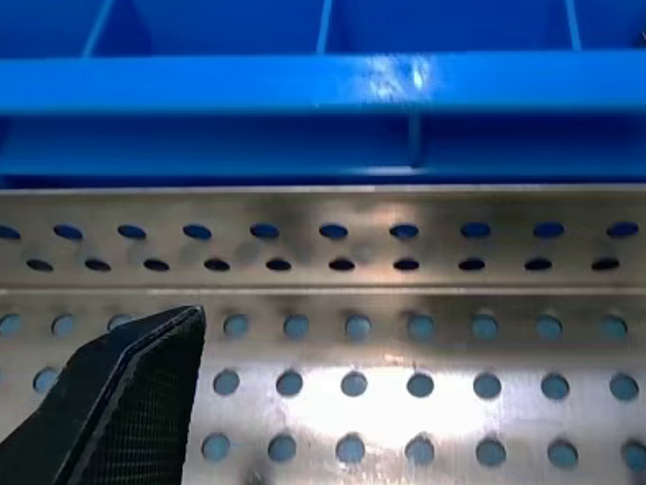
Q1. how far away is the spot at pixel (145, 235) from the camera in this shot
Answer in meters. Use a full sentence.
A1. Looking through the camera, the spot at pixel (145, 235) is about 0.141 meters away.

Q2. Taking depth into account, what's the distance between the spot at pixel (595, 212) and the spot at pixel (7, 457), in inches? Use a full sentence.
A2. The distance separating the spot at pixel (595, 212) and the spot at pixel (7, 457) is roughly 4.1 inches.

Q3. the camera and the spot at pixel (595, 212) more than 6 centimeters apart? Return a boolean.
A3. true

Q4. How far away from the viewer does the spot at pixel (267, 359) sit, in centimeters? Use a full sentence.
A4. The spot at pixel (267, 359) appears at a camera distance of 14.6 centimeters.

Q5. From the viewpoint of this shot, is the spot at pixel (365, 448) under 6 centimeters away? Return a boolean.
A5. false

